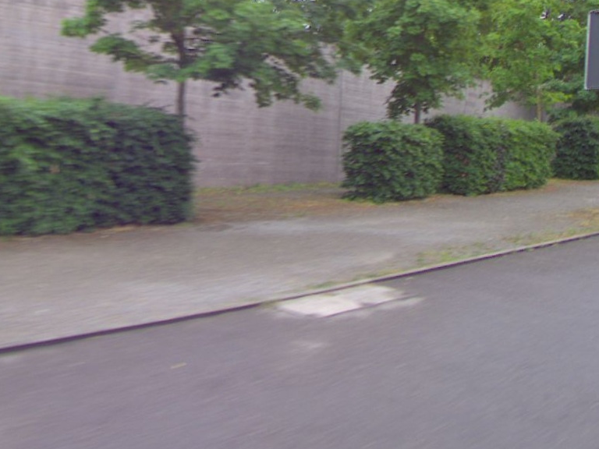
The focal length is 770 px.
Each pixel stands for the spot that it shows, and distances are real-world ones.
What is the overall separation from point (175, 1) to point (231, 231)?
3535 mm

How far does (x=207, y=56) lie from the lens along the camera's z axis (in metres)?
10.9

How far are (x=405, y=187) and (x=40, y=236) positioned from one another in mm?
9451

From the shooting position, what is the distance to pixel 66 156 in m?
9.82

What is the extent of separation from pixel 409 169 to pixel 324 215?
4183mm

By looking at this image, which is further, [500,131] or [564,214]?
[500,131]

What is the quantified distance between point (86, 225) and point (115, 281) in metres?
3.58

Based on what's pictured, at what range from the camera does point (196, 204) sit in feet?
47.7

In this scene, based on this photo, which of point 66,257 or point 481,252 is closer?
point 66,257

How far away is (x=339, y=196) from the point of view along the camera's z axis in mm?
17539

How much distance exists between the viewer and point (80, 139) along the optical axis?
390 inches

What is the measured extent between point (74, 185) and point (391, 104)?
11.4 metres

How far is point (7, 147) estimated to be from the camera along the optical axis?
9.07m

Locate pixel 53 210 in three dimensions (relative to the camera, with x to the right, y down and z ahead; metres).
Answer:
(-3.22, -0.15, 9.84)

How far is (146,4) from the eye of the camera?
1320 centimetres

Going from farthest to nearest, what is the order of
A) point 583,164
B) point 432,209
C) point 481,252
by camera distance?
point 583,164 → point 432,209 → point 481,252

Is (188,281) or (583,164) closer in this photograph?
(188,281)

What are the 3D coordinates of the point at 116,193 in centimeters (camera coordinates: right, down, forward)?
(-257, -41, 1076)

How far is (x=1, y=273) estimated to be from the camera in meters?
7.12

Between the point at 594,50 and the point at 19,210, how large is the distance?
13246 millimetres

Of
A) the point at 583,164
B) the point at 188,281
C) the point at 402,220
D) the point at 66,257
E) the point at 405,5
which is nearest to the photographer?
the point at 188,281

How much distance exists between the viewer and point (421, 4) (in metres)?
17.5

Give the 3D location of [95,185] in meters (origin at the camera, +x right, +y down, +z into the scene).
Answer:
(-2.78, -0.50, 10.37)
